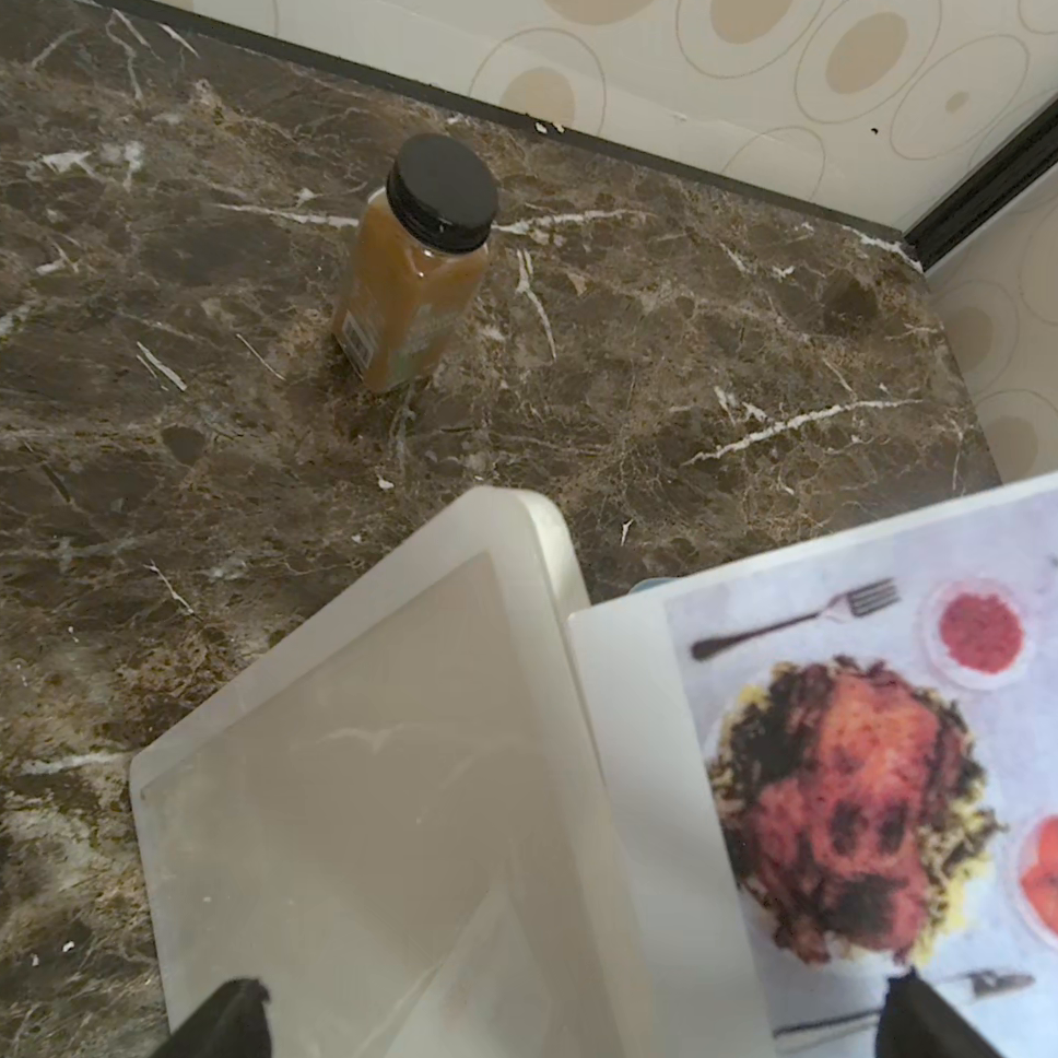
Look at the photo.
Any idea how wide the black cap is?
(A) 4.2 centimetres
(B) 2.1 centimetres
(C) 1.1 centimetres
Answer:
(A)
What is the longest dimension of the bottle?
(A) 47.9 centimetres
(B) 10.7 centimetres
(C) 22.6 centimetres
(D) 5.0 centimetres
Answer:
(B)
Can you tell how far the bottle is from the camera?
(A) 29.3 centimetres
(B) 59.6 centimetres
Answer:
(A)
